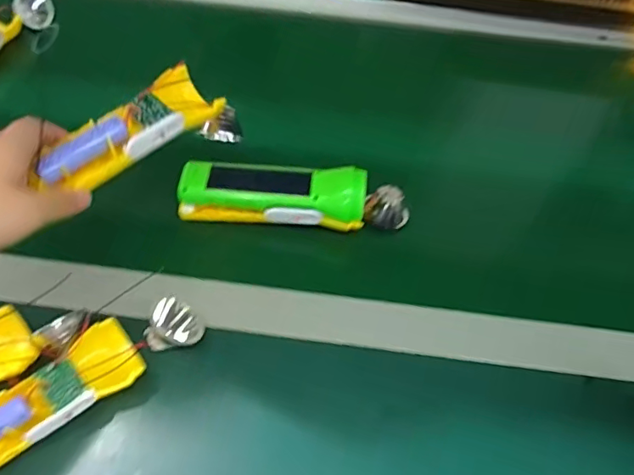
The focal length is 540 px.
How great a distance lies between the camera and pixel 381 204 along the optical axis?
496 millimetres

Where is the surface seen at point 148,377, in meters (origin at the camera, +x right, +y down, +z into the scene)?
(-0.126, 0.105, 0.391)

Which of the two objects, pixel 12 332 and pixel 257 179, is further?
pixel 257 179

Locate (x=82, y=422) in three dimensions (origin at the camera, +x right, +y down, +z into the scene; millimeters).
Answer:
(-166, 131, 368)

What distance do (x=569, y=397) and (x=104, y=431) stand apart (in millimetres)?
349

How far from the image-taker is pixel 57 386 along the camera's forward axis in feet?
1.173

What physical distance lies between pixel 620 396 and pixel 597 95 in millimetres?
749

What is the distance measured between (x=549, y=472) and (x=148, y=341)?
1.038 ft

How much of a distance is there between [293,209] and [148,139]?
14.6cm

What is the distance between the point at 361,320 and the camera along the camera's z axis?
1.448ft

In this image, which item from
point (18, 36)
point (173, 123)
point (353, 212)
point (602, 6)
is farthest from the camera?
point (602, 6)

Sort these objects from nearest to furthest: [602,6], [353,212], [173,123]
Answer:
[173,123] < [353,212] < [602,6]

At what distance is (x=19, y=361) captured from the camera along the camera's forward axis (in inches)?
14.74

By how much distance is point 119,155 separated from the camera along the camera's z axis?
1.179ft

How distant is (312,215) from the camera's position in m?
0.467

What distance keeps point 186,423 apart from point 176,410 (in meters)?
0.011

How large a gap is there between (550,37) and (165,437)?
0.665 meters

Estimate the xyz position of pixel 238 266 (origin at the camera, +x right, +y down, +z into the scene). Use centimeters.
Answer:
(-8.6, 3.2, 57.9)

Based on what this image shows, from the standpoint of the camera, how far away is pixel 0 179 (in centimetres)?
29.2

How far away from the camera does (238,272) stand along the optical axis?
1.911ft

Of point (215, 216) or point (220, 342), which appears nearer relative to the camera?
point (220, 342)

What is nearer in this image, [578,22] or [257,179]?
[257,179]

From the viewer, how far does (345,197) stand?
1.506 ft
